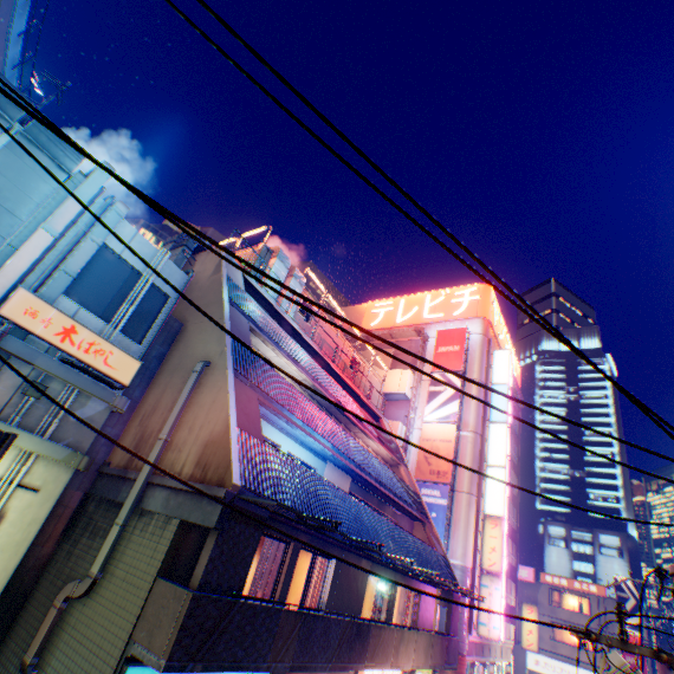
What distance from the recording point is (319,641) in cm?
968

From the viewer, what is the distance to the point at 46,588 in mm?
8959

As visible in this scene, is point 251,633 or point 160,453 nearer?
point 251,633

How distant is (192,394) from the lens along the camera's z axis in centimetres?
1071

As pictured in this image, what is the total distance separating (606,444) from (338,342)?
226 feet

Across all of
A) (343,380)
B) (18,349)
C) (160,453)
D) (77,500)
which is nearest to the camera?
(18,349)

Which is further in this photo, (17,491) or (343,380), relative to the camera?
(343,380)

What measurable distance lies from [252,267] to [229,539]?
7016 millimetres

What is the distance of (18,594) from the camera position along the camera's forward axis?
893 cm

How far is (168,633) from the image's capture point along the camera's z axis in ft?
21.8

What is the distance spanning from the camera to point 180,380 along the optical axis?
37.7 ft

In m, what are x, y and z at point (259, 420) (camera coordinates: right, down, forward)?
(-2.22, 2.42, 10.77)

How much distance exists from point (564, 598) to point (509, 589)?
1373cm

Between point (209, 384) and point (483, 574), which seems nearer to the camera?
point (209, 384)

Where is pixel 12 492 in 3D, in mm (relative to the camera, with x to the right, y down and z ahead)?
(-6182, 2976, 7055)

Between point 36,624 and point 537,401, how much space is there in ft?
285

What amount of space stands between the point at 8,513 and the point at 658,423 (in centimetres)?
1052

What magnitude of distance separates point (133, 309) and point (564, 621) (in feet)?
163

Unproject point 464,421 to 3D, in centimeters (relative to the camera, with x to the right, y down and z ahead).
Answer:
(973, 654, 2879)

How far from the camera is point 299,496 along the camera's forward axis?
1023 centimetres

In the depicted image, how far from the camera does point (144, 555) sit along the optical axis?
314 inches

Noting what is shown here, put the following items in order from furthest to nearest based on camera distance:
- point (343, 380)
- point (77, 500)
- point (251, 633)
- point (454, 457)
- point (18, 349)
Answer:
1. point (454, 457)
2. point (343, 380)
3. point (77, 500)
4. point (251, 633)
5. point (18, 349)

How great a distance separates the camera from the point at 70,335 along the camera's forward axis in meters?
8.00
